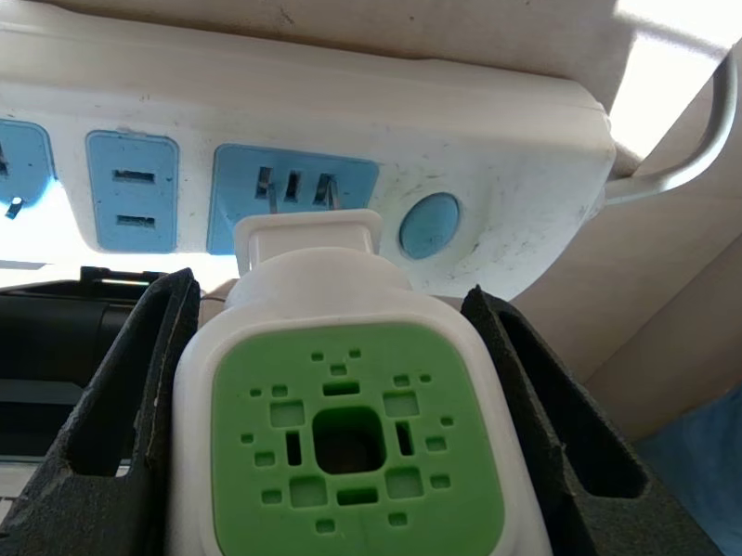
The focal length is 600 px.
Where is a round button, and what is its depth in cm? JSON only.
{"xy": [429, 225], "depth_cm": 18.1}
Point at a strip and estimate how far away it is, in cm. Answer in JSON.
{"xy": [187, 127], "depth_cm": 15.3}
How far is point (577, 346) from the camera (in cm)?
147.4
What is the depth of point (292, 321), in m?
0.099
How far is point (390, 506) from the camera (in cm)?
8.3
